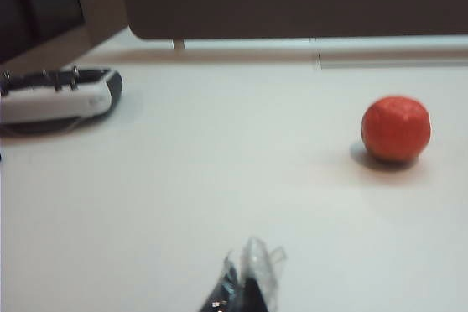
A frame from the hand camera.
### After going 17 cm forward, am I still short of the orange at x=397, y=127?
yes

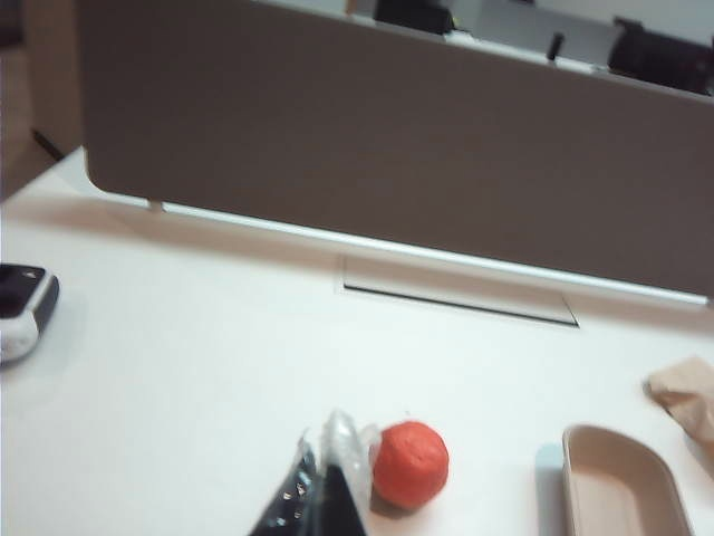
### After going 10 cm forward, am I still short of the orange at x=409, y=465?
yes

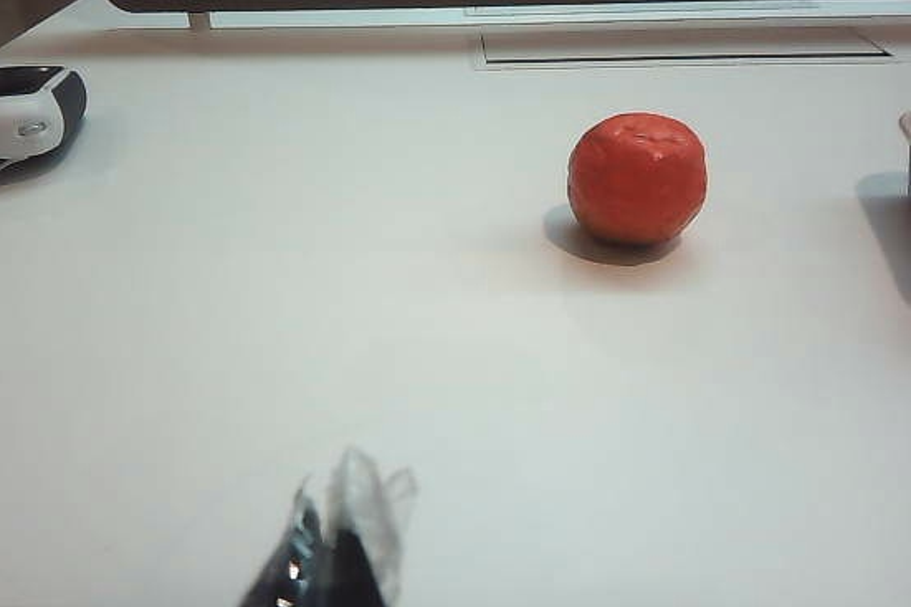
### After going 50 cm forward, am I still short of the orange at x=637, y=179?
no

